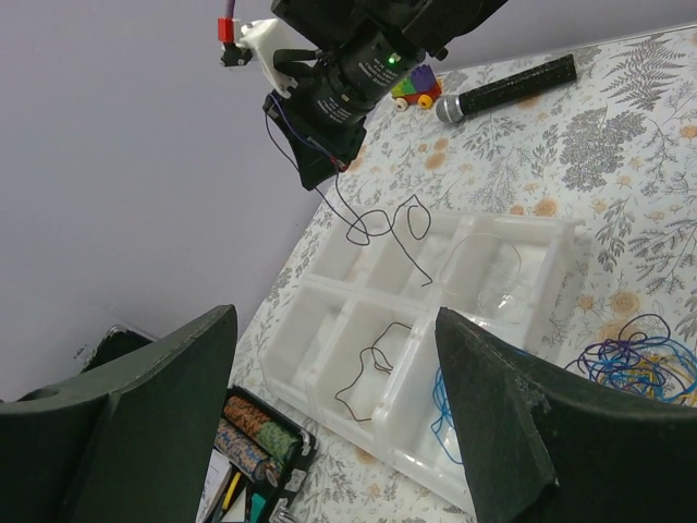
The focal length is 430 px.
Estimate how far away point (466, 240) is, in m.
0.54
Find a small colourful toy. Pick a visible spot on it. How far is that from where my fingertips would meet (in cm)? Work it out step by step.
Where the fingertips would meet: pixel (335, 317), depth ~ 14.9 cm
Small colourful toy: pixel (419, 87), depth ~ 85.1 cm
Forward = object depth - fingertip depth = 85.1 - 14.9 = 70.2 cm
Right of the fingertips ~ 16.1 cm
Down from the fingertips ~ -37.3 cm
Straight-line distance = sqrt(forward**2 + right**2 + down**2) = sqrt(70.2**2 + 16.1**2 + (-37.3)**2) = 81.1 cm
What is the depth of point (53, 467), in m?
0.06
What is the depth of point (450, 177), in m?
0.73
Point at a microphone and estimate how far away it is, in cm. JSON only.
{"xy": [453, 108], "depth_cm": 76.2}
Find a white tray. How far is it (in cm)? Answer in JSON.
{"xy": [356, 289], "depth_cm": 60.8}
